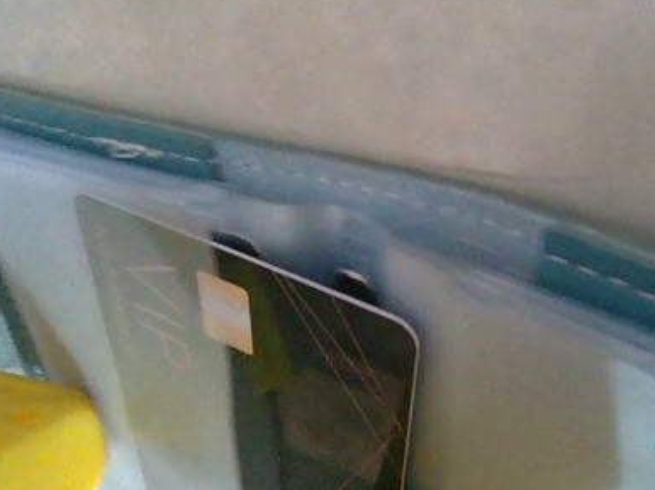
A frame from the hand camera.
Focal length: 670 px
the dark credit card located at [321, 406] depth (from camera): 3.5 inches
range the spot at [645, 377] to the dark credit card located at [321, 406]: 1.7 inches
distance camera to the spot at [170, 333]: 3.9 inches
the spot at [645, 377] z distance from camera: 2.4 inches
